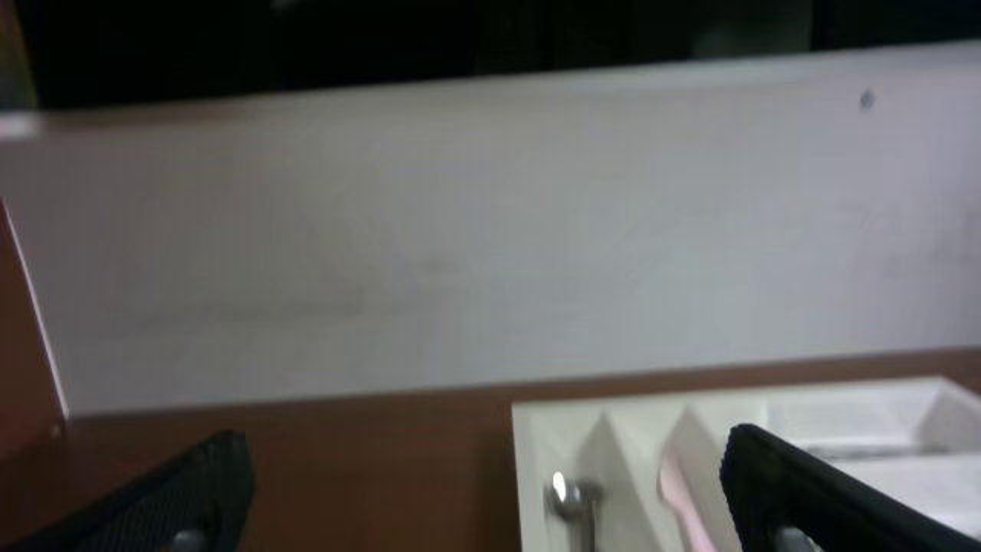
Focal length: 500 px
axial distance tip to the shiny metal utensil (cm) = 23.6
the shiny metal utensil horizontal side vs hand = right
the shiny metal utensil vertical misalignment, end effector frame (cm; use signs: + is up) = -28.8
